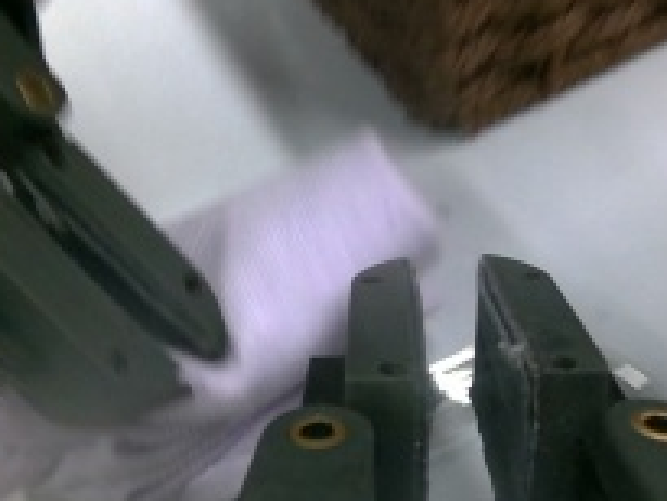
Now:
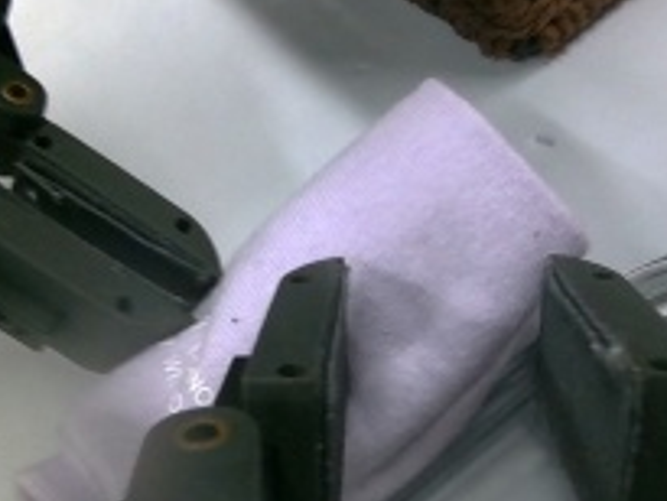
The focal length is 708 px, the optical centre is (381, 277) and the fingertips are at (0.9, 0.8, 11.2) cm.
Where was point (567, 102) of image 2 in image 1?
[470, 182]
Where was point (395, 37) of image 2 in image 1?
[334, 79]
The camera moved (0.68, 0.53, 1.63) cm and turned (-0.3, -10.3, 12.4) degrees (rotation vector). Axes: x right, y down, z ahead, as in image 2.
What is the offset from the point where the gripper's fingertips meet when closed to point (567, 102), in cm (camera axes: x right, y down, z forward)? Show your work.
In image 1: (470, 182)
Lens distortion: small
Without the rotation = (470, 182) rotated by (0.3, 10.3, -12.4) degrees = (579, 143)
Disparity in y = 143 − 102 = 41 px
Pixels from centre = 143 − 277 = -134 px
Depth = (focal length × move down − pixels from centre × move ahead) / disparity = (708 × 0.53 − (-134) × 1.63) / 41 = (375.24 − (-218.42)) / 41 = 593.66 / 41 = 14.5 cm
Right of the camera = (x − centre x) × depth / focal length = (567 − 381) × 14.5 / 708 = 3.8 cm
Down from the camera = (y − centre y) × depth / focal length = (102 − 277) × 14.5 / 708 = -3.6 cm
From the fingertips = (right, down, depth) − fingertips = (3.8, -3.6, 14.5) − (0.9, 0.8, 11.2) = (2.9, -4.4, 3.3) cm
Is that point where the fingertips would close? no
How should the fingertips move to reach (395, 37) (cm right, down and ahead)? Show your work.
In image 1: (334, 79)
Lens distortion: small
Without the rotation = (334, 79) rotated by (0.3, 10.3, -12.4) degrees = (419, 76)
Disparity in y = 76 − 37 = 39 px
Pixels from centre = 76 − 277 = -201 px
Depth = (focal length × move down − pixels from centre × move ahead) / disparity = (708 × 0.53 − (-201) × 1.63) / 39 = (375.24 − (-327.63)) / 39 = 702.87 / 39 = 18.0 cm
Right of the camera = (x − centre x) × depth / focal length = (395 − 381) × 18.0 / 708 = 0.4 cm
Down from the camera = (y − centre y) × depth / focal length = (37 − 277) × 18.0 / 708 = -6.1 cm
From the fingertips = (right, down, depth) − fingertips = (0.4, -6.1, 18.0) − (0.9, 0.8, 11.2) = (-0.5, -6.9, 6.8) cm
Is that point where the fingertips would close? no
